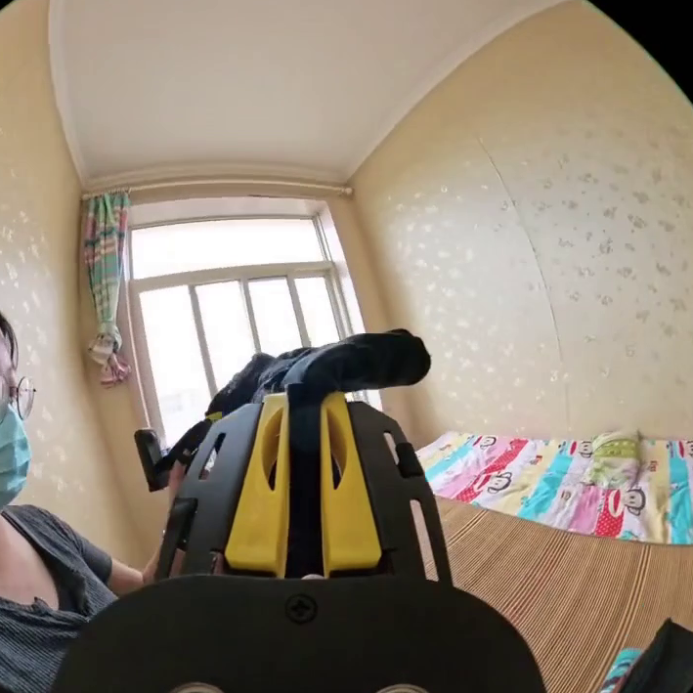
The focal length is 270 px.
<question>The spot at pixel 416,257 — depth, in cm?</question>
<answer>Estimated at 224.7 centimetres.</answer>
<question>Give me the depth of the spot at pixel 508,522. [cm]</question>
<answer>I'd say 85.7 centimetres.</answer>
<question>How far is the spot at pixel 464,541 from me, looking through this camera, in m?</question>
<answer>Somewhere near 0.836 metres.</answer>
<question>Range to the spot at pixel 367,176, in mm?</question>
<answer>Somewhere near 2505 millimetres.</answer>
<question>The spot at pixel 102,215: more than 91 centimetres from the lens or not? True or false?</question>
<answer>true</answer>
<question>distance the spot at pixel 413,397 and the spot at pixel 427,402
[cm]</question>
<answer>It comes to 15.7 centimetres.</answer>
